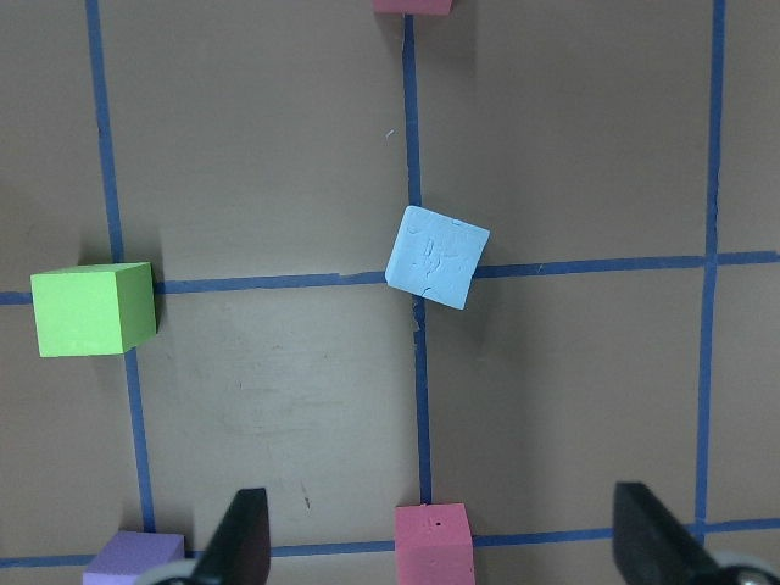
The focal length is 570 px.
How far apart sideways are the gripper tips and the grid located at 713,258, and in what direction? 24.7 cm right
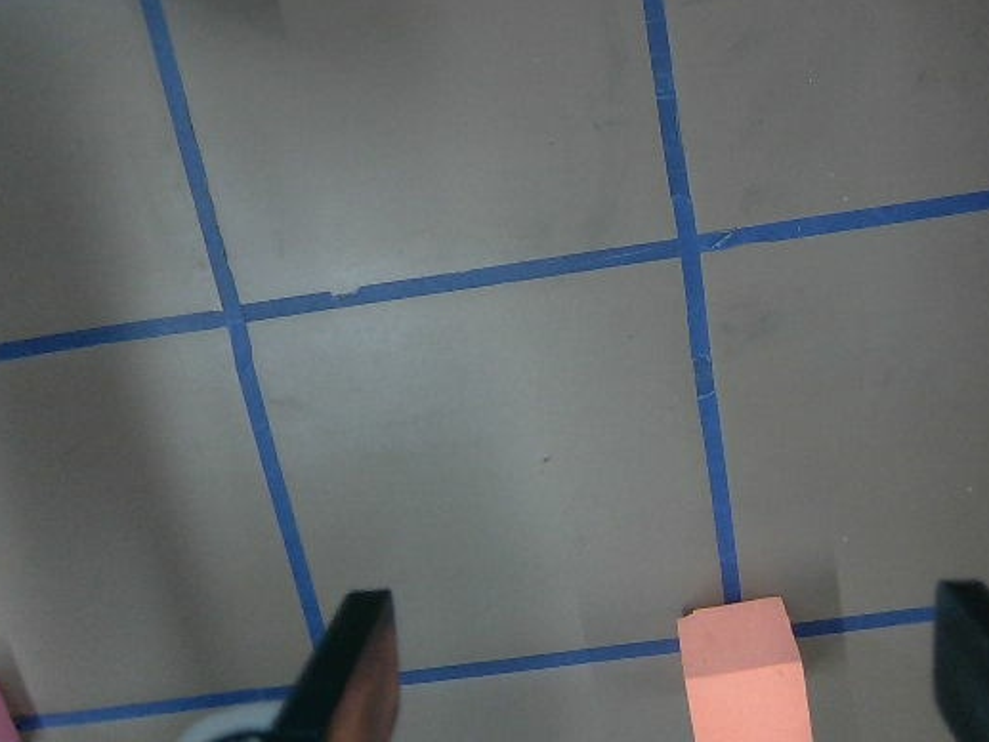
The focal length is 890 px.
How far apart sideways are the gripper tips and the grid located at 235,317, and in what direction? 20.4 cm left
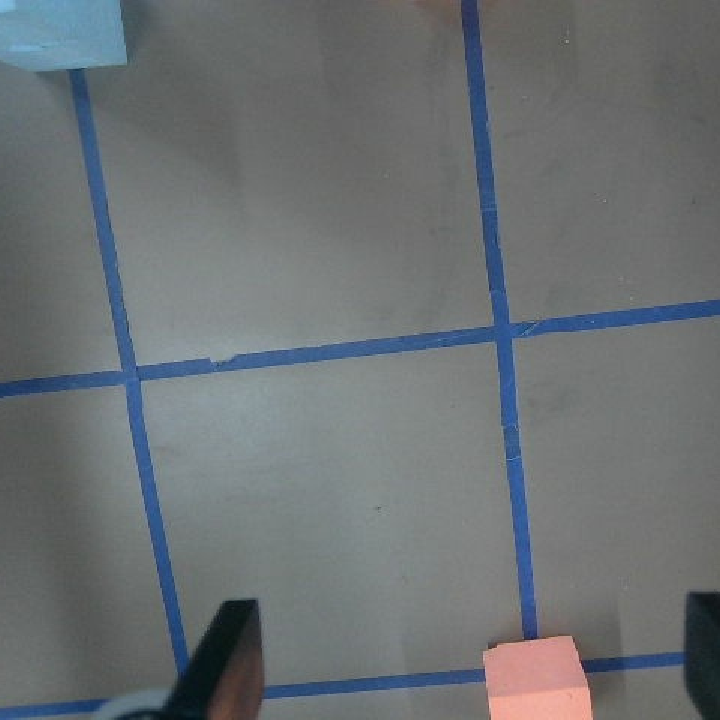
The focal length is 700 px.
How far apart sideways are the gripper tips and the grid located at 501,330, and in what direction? 4.1 cm right
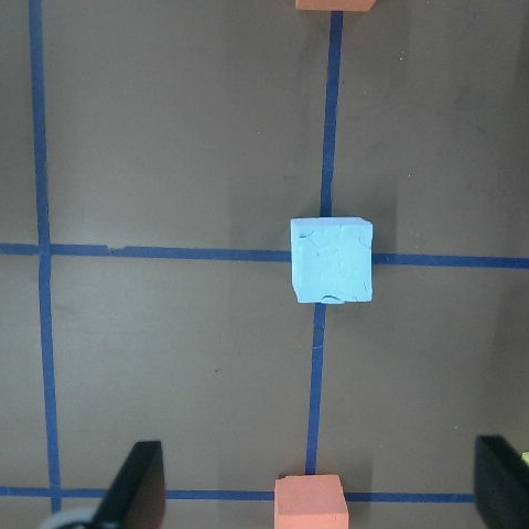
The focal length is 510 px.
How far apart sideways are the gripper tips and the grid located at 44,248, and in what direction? 21.6 cm left
